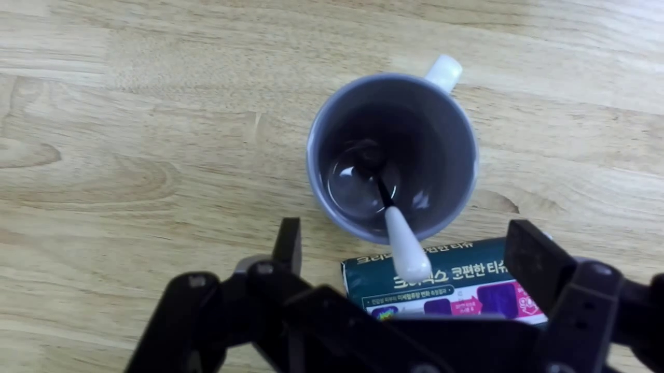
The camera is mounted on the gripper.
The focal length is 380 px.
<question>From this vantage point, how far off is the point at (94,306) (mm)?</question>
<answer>Around 294 mm</answer>
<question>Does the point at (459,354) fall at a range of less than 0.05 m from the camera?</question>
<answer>No</answer>
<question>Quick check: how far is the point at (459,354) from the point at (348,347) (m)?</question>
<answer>Around 0.026 m</answer>
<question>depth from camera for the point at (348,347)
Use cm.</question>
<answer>Around 7.9 cm</answer>
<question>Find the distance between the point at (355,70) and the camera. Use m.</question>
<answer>Around 0.317 m</answer>
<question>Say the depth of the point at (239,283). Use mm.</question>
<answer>Around 116 mm</answer>
